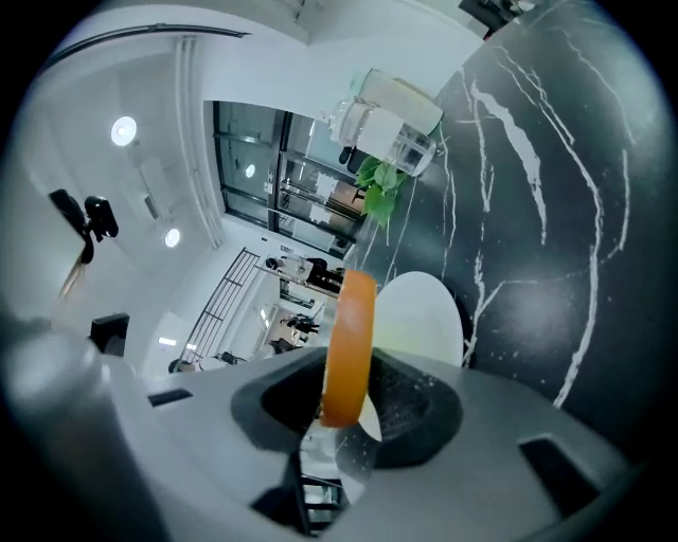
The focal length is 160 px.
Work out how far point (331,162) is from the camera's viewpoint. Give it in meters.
3.019

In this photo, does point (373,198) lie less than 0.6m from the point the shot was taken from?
Yes.

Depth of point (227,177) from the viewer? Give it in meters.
3.721

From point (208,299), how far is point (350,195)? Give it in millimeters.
5293

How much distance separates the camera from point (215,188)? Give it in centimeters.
365.2

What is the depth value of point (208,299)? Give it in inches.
166.5

